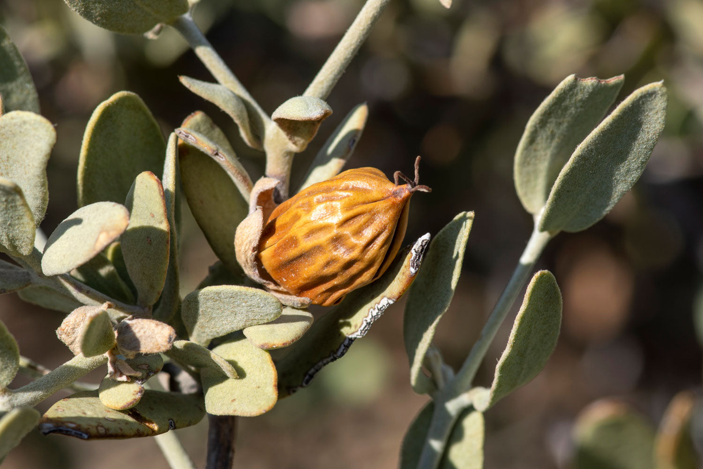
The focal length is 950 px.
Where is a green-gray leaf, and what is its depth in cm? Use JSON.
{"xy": [434, 294], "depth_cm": 11.1}
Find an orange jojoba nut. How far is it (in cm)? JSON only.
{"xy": [337, 234], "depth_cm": 10.4}
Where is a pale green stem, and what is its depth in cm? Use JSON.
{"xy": [219, 68], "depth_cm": 11.5}
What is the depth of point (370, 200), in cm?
10.3
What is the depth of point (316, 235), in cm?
10.5
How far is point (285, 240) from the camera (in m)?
0.11
